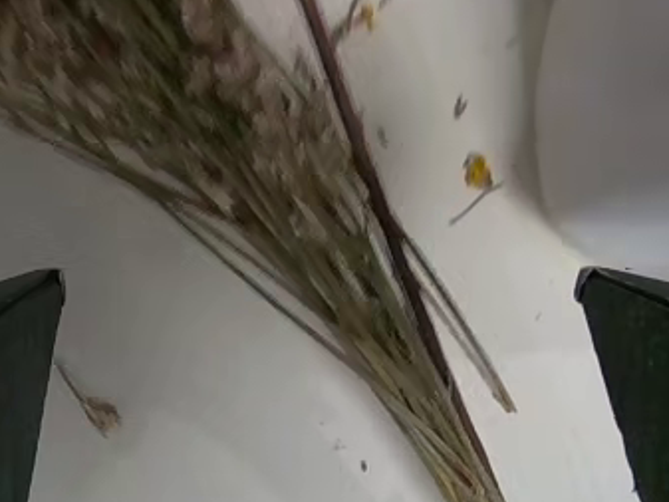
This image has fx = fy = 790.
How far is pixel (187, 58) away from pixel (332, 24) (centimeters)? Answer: about 3.8 cm
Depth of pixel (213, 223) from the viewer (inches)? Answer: about 5.6 in
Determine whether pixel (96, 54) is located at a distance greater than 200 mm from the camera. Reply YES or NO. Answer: NO
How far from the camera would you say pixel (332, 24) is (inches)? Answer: about 5.8 in
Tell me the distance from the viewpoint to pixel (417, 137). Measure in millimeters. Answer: about 154 mm
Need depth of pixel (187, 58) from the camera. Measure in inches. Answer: about 4.7 in
